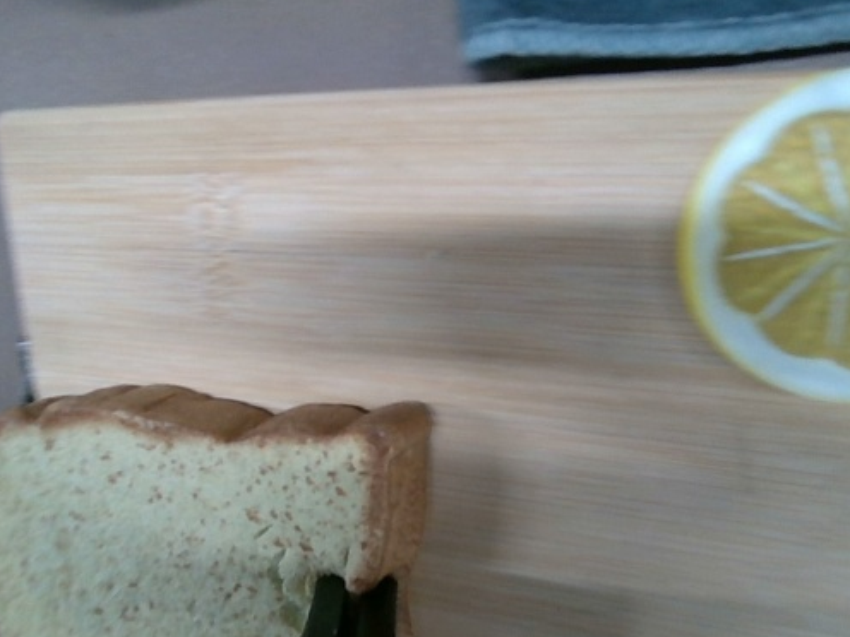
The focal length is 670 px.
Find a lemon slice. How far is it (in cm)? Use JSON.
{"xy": [814, 226], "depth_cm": 11.8}
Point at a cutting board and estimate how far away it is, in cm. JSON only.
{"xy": [703, 547], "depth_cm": 14.3}
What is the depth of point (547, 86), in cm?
13.1
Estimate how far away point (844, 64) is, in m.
0.12
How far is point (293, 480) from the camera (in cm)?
15.3
